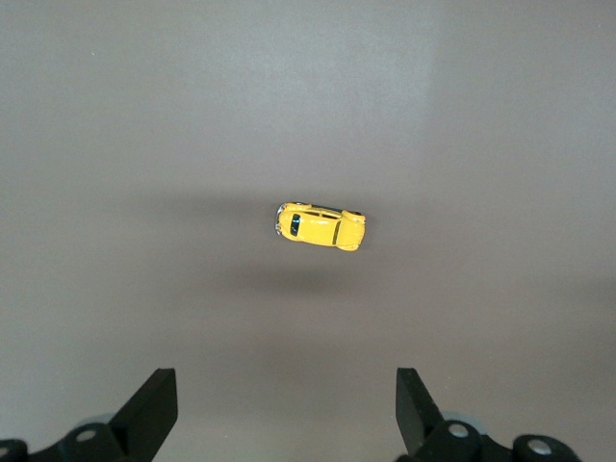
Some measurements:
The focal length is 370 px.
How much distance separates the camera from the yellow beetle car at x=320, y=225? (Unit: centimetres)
43.8 centimetres

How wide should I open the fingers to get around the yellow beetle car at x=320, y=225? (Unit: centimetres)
4.5 centimetres

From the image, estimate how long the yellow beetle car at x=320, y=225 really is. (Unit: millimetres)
107 millimetres

